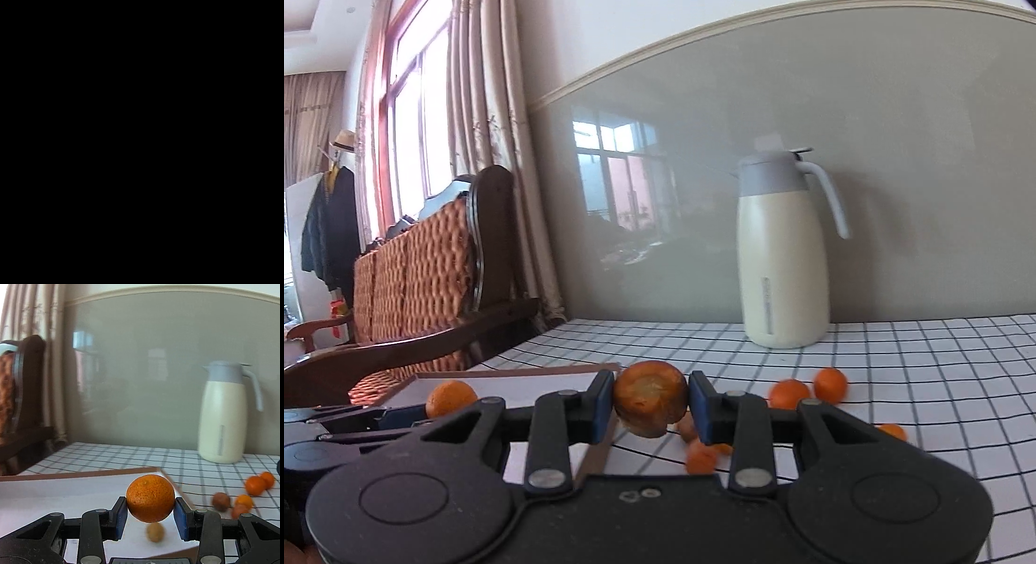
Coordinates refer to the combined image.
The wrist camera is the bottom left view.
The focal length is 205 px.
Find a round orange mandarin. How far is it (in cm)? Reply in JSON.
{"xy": [150, 496], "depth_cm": 13.4}
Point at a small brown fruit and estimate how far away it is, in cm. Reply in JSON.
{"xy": [155, 532], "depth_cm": 23.7}
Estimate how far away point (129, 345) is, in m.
0.607
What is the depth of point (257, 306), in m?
0.487
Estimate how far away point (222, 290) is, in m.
0.495
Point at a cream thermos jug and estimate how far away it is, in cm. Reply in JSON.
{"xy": [223, 417], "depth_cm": 48.6}
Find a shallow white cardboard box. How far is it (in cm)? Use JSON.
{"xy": [69, 475], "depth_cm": 33.7}
